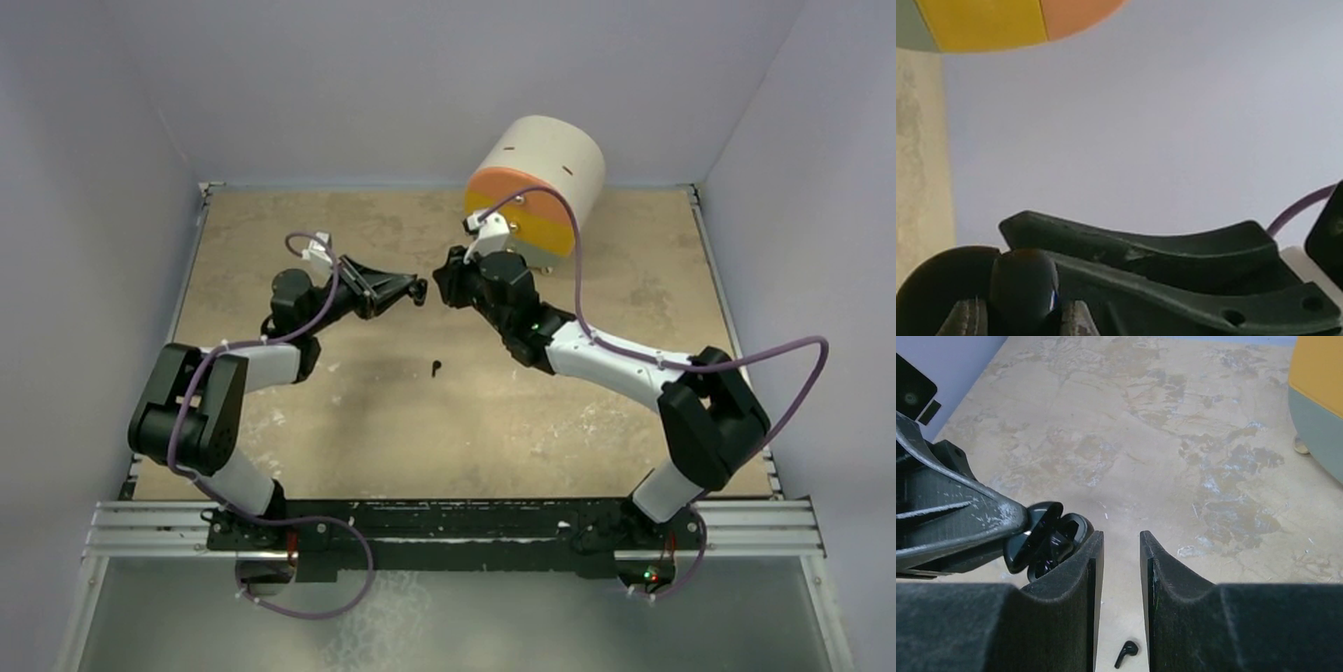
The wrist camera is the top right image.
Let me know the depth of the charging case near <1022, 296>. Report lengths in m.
0.124 m
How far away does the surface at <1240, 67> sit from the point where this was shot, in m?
0.796 m
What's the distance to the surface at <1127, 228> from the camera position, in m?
0.794 m
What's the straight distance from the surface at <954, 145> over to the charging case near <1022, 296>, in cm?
69.2 cm
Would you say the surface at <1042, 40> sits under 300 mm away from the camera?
No
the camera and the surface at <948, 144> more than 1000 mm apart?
No
